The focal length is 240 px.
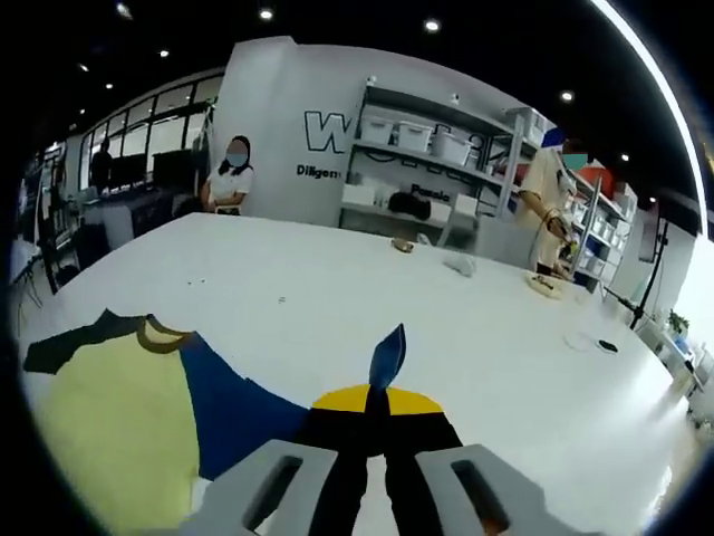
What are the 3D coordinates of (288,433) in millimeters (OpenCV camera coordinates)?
(-90, 169, 209)

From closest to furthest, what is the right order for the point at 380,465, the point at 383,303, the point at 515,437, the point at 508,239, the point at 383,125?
the point at 380,465 < the point at 515,437 < the point at 383,303 < the point at 508,239 < the point at 383,125

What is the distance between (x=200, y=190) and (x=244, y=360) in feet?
8.373

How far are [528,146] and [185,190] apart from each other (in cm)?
359.6

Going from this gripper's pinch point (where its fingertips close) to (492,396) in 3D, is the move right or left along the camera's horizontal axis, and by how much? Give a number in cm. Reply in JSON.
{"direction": "right", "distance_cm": 18.4}

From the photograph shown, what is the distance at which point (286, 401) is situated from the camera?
247mm

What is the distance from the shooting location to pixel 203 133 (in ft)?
5.357

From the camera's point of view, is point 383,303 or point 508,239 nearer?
point 383,303

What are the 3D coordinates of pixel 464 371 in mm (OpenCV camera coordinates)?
(160, 154, 357)

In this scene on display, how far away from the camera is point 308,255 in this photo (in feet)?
2.184

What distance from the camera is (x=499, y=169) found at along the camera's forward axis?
2.071 metres

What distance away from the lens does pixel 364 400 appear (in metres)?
0.094

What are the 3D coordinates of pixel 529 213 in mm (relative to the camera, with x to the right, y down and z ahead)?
(894, -373, 1071)

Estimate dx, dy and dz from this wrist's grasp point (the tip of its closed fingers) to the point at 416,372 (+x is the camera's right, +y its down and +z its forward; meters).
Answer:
(0.060, 0.087, 0.214)

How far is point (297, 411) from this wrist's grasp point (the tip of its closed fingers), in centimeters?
17.9

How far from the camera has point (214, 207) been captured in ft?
5.113

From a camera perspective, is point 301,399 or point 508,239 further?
point 508,239

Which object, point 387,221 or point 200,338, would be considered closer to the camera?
point 200,338

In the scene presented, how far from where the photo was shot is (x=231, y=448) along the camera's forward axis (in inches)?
6.67

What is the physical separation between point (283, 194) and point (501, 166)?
2.446 m

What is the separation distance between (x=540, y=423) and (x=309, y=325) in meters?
0.433

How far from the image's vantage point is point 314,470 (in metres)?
0.047

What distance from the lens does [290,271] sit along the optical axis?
554 mm

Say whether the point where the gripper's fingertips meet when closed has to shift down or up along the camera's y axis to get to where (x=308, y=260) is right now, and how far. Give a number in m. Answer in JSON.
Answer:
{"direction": "up", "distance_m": 0.109}

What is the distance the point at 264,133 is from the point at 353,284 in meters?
2.346

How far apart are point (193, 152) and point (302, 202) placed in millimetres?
1444

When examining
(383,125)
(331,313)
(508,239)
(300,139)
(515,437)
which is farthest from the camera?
(300,139)
